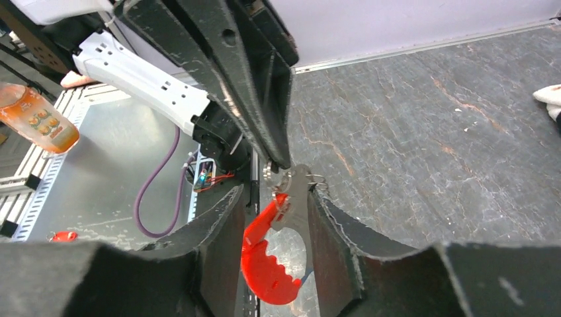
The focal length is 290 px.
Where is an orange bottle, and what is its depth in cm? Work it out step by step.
Position in the image: (34, 115)
Opposite edges: (22, 135), (47, 100)
Size in the image = sqrt((47 - 22)**2 + (135 - 100)**2) = 43 px
Real size ~ 9.0 cm
Depth = focal length * real size / size in the image = 290 * 9.0 / 43 = 60.7 cm
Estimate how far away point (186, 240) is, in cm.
7.8
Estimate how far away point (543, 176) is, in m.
0.431
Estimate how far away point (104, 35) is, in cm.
41.9
